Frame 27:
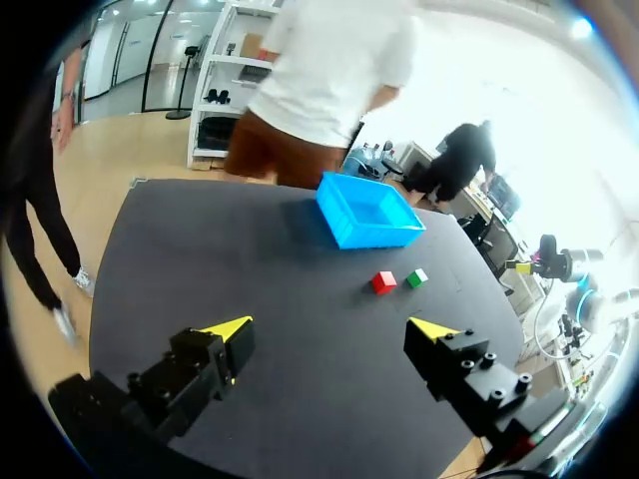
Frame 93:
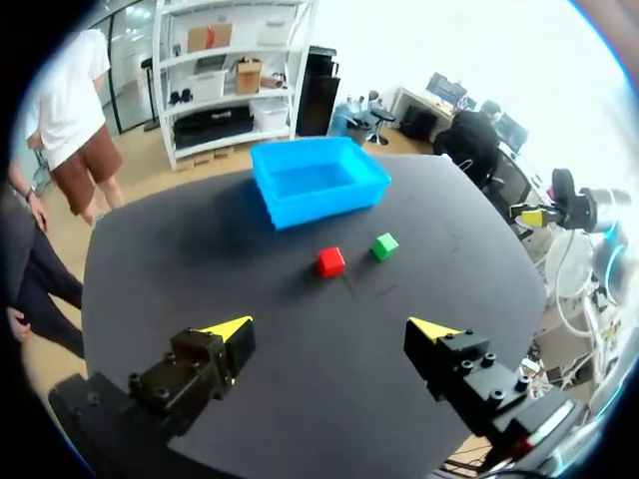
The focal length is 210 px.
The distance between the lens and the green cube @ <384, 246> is 13.0in.
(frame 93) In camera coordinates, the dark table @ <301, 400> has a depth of 8.1in.
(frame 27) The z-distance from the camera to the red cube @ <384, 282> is 14.0in.
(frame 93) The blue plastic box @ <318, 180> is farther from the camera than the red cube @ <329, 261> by 5.3in.
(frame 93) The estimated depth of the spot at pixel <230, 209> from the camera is 13.8in.
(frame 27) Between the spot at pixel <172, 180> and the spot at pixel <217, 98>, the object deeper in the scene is the spot at pixel <217, 98>.
